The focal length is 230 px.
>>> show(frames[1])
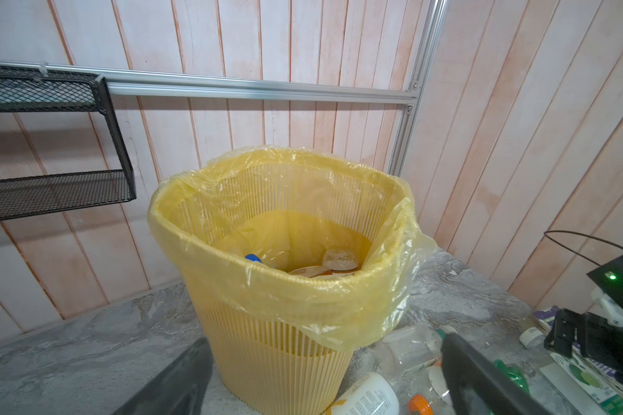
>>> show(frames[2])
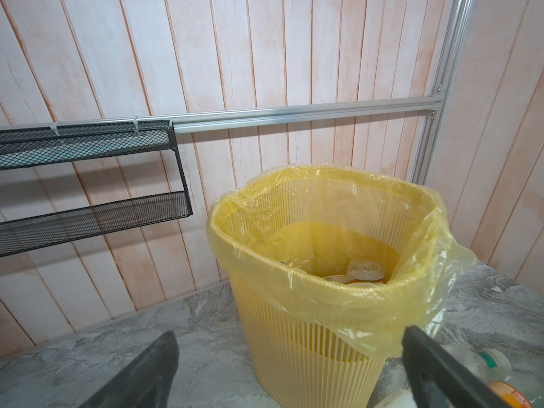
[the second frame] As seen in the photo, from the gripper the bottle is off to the right.
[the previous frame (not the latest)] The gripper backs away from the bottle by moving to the left.
